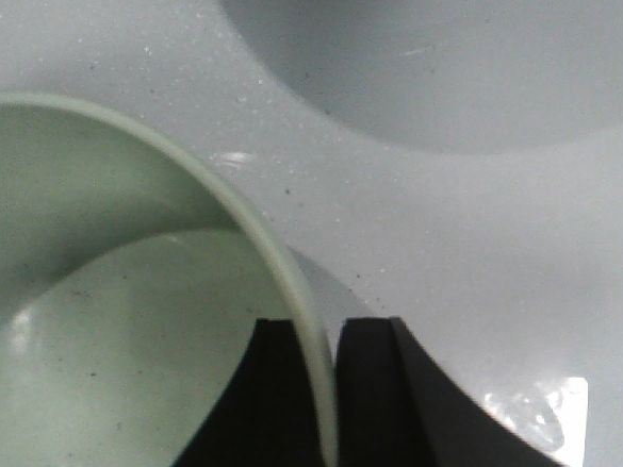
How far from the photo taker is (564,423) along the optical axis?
14.9cm

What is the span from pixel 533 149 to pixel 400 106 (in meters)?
0.039

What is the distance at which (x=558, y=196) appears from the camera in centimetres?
14.7

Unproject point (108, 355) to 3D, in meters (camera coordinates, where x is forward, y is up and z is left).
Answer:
(0.161, -0.037, 0.061)

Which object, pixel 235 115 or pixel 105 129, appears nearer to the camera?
pixel 105 129

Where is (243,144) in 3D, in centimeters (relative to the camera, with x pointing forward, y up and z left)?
(16.3, 2.8, 2.1)

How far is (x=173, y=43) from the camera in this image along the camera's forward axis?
0.543 feet

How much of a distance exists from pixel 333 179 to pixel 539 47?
6.9 centimetres

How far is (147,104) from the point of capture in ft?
0.551

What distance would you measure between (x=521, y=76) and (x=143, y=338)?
0.441ft

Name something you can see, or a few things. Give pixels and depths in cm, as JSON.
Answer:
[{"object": "green bowl", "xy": [100, 337], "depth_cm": 16.2}]

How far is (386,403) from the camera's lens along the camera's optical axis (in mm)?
88

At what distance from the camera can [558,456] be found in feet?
0.490

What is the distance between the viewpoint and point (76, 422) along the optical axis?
159 mm

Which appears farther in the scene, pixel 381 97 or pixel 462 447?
pixel 381 97

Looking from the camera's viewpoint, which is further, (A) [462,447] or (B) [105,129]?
(B) [105,129]

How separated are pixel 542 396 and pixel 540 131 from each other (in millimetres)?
75

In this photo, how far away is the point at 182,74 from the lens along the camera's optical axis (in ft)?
0.543
